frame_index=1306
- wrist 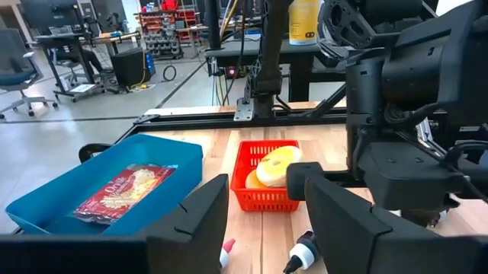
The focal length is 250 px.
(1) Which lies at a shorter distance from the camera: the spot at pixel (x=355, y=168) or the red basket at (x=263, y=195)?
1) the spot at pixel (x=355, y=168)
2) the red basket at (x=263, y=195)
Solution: 1
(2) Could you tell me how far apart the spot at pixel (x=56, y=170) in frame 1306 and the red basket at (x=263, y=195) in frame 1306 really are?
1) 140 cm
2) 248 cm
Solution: 2
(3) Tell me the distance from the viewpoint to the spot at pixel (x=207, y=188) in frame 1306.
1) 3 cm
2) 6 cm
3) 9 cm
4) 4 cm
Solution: 3
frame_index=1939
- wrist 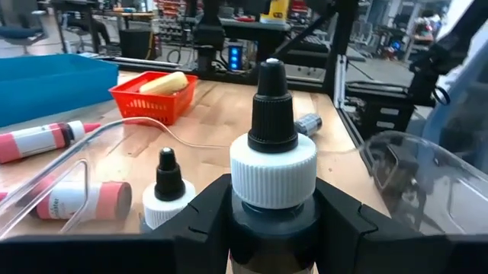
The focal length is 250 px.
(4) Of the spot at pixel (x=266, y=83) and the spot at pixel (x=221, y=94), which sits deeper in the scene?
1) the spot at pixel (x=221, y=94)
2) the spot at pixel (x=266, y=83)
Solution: 1
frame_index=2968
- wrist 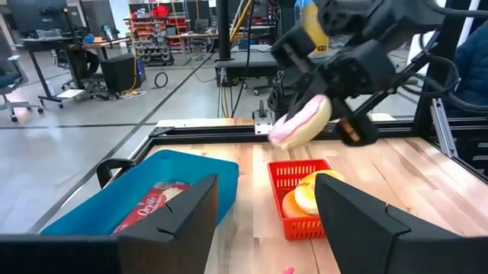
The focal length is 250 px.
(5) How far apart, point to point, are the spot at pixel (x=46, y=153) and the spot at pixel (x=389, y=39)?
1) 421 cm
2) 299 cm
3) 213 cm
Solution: 2
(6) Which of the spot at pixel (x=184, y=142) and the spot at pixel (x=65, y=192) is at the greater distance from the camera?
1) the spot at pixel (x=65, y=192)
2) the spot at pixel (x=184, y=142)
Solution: 1
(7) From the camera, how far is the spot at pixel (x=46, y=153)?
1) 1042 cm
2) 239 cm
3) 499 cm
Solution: 2
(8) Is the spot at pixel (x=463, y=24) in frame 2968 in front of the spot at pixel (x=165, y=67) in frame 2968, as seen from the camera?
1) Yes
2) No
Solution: 1
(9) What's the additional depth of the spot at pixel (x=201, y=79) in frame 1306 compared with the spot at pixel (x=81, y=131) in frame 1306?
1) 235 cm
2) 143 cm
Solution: 2
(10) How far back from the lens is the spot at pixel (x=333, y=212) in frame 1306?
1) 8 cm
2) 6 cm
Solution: 1
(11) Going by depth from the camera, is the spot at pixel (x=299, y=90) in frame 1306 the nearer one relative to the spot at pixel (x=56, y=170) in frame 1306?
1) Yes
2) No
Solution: 1
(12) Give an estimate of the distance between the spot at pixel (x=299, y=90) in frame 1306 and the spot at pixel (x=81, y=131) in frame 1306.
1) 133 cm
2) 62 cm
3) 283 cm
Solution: 3
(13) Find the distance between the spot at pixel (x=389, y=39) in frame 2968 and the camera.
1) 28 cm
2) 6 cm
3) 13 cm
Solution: 1
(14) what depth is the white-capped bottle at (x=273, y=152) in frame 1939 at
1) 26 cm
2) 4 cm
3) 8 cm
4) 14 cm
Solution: 3
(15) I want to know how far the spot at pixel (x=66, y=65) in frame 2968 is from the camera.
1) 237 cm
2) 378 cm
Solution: 2
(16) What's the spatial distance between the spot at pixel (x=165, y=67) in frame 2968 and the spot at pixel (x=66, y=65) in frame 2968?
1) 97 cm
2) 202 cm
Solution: 2
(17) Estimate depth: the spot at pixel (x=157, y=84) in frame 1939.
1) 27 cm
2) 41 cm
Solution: 2
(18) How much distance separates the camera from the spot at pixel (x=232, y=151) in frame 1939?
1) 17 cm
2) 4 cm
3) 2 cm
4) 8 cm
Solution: 4
